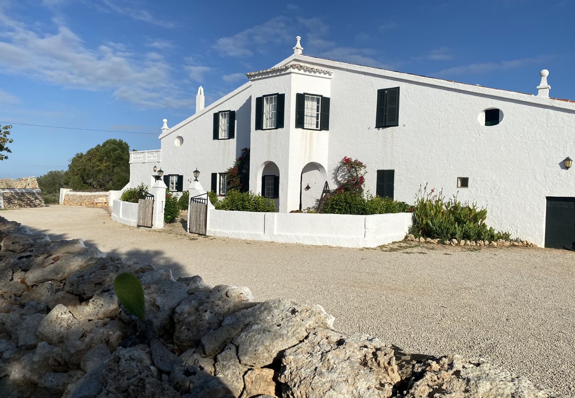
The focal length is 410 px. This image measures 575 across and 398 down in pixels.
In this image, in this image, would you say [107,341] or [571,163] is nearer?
[107,341]

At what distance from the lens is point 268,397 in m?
2.70

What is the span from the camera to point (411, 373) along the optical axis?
102 inches

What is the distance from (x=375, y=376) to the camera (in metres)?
2.58

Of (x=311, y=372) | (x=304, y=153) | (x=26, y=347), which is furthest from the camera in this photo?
(x=304, y=153)

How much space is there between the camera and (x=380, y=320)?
17.8ft

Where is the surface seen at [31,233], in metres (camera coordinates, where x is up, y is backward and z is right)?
(-0.78, -9.17, -5.80)

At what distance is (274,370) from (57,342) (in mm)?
2572

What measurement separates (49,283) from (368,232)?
8.85 metres

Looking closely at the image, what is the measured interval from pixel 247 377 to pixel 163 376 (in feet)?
2.26

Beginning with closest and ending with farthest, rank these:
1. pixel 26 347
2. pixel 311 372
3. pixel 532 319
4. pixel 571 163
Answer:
pixel 311 372
pixel 26 347
pixel 532 319
pixel 571 163

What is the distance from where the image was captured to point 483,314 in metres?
5.82

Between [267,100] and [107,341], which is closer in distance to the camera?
[107,341]

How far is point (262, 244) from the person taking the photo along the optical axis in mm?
12602

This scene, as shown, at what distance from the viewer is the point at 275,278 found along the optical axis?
26.3 ft

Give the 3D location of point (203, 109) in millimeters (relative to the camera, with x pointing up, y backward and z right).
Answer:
(4889, -22109, -4600)

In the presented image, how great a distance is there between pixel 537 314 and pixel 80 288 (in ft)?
20.7

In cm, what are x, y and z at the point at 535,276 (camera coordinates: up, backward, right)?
(-168, -883, 541)

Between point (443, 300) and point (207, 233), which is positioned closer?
point (443, 300)

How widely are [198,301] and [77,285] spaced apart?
2186 mm

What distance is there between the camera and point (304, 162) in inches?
686

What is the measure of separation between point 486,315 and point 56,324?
5465 millimetres

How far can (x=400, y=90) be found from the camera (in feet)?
52.6
